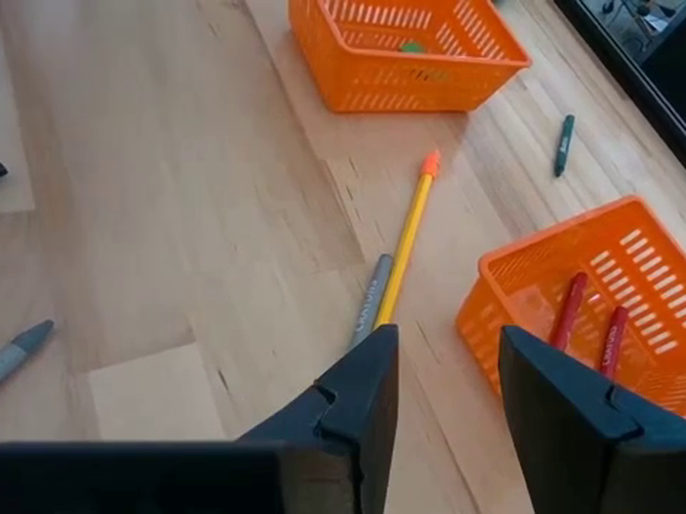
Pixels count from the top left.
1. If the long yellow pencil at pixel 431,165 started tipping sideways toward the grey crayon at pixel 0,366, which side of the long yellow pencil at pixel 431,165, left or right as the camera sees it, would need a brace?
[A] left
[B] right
A
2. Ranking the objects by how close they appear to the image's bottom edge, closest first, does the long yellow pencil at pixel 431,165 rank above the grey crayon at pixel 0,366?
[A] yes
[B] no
B
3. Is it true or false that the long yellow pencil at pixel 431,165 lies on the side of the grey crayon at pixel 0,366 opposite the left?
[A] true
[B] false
A
